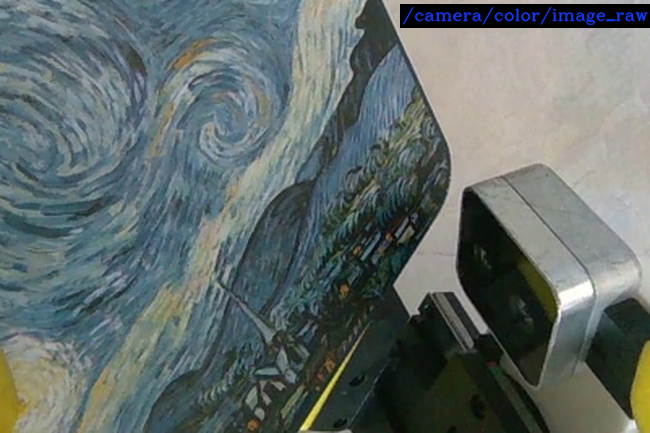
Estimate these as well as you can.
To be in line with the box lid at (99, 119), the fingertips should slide 3.6 centimeters left.
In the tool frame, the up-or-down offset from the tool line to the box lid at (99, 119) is 2.9 centimeters up.
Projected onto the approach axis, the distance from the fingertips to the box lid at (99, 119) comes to 2.7 centimeters.
